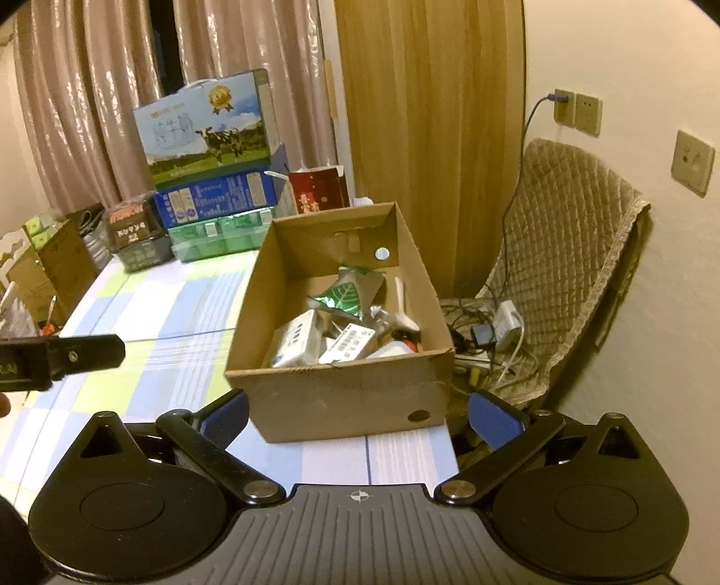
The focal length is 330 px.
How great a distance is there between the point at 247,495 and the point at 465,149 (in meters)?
0.930

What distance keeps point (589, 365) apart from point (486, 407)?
78.6cm

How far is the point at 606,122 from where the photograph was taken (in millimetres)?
458

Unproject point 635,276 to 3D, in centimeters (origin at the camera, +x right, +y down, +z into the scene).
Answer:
(54.3, -7.0, 49.5)

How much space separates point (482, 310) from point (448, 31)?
0.749m

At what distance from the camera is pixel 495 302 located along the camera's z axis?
0.934 metres

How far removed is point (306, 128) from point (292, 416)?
1.475 metres

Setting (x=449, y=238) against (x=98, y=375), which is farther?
(x=449, y=238)

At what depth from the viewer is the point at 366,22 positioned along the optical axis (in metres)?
0.559

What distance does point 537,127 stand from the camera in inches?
27.58

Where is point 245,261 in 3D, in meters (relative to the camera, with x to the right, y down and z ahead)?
(-0.240, -0.108, 0.682)

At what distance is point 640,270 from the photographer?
48.0 cm

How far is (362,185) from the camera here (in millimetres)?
840

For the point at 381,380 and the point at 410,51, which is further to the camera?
the point at 410,51

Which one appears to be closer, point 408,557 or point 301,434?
point 408,557

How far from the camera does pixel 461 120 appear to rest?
0.742 metres

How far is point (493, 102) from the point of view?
71.1 centimetres

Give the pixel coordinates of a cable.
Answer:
[521, 163]
